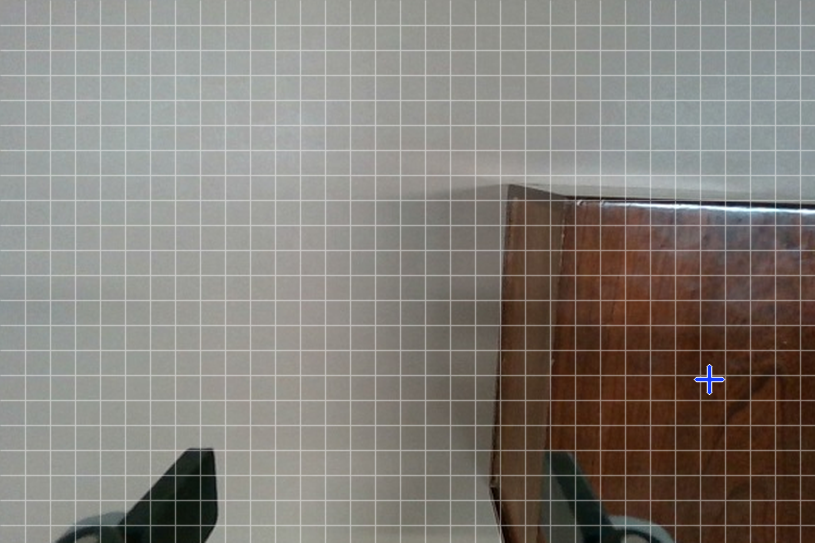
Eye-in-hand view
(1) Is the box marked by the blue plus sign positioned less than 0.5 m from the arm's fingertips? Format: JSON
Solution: {"answer": true}
